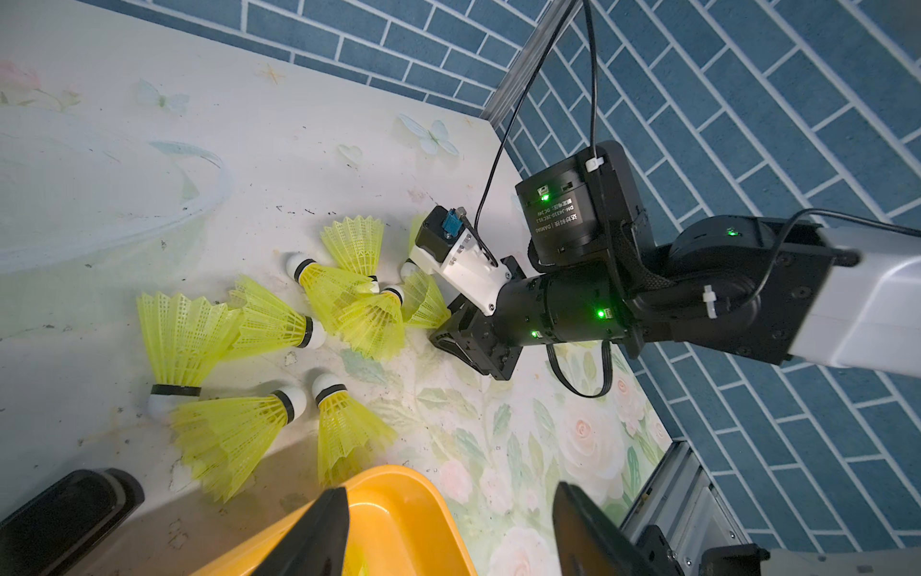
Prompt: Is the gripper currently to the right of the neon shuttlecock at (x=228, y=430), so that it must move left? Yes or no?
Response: yes

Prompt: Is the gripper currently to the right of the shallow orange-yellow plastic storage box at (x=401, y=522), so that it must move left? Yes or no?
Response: yes

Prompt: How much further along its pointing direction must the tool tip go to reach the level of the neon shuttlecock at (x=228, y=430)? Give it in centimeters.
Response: The neon shuttlecock at (x=228, y=430): 8.1 cm.

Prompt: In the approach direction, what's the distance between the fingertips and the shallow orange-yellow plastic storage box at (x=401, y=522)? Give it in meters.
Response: Roughly 0.098 m ahead of the tips.

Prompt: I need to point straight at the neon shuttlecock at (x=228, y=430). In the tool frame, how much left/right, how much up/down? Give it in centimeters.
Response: It's 13.4 cm left and 6.1 cm down in the gripper's frame.

